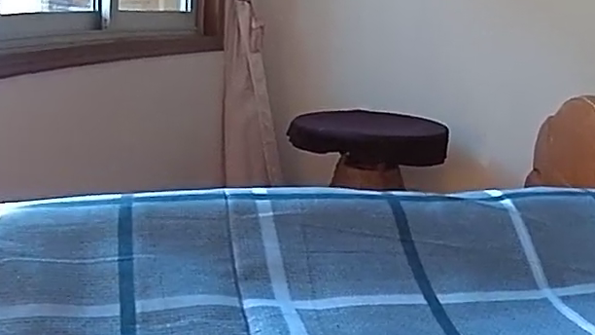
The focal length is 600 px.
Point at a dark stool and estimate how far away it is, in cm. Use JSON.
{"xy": [377, 142], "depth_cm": 208.4}
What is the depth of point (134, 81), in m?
1.790
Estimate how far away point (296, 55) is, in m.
2.566
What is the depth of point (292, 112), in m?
2.652
